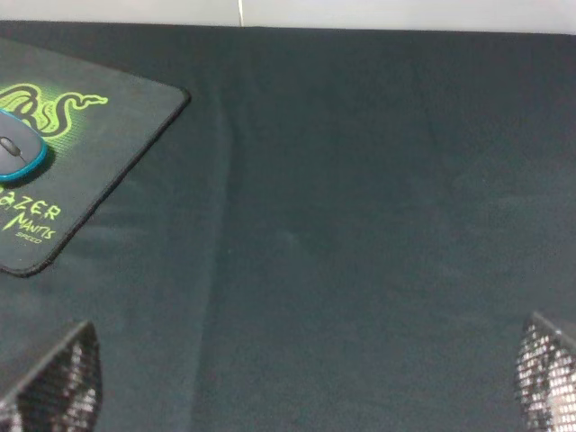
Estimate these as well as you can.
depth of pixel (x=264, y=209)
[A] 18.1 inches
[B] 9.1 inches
[A] 18.1 inches
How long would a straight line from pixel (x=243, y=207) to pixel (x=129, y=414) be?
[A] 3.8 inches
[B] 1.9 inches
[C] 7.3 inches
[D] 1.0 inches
[C] 7.3 inches
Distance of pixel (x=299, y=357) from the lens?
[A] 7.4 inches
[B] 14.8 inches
[B] 14.8 inches
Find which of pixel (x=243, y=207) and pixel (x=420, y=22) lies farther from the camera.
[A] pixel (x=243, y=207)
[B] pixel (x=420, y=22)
[B] pixel (x=420, y=22)
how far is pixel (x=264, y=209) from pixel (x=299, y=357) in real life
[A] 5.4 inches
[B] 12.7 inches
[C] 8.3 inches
[A] 5.4 inches
